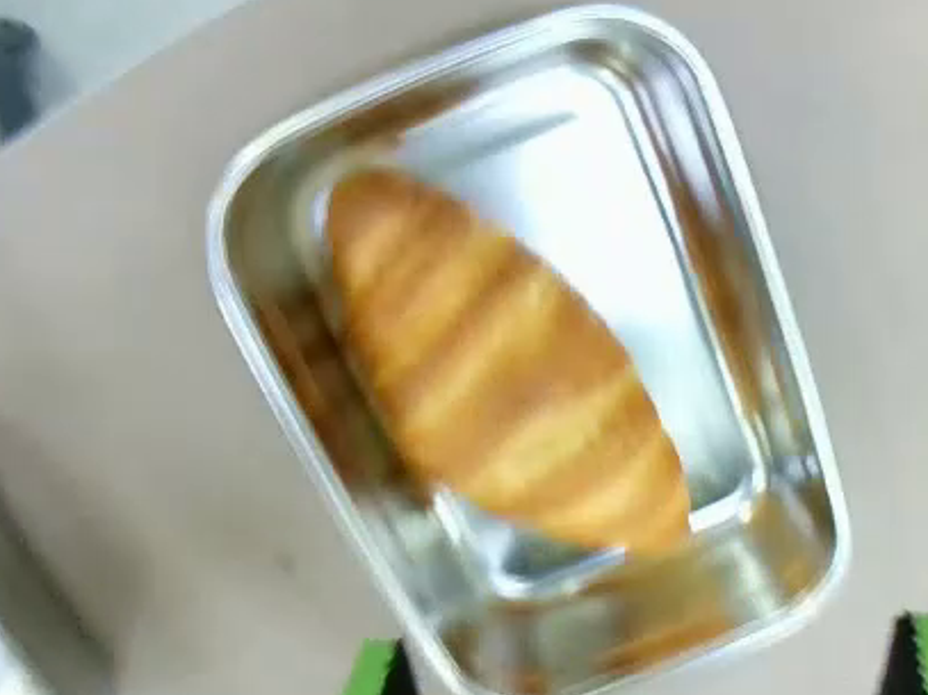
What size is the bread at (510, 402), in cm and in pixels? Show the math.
Actual span ≈ 12.9 cm
Endpoints: (378, 167), (594, 550)
Span in the image = √((594 - 378)² + (550 - 167)²) = 440 px
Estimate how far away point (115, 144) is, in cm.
21.4
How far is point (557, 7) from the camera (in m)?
0.217
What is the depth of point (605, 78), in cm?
22.3
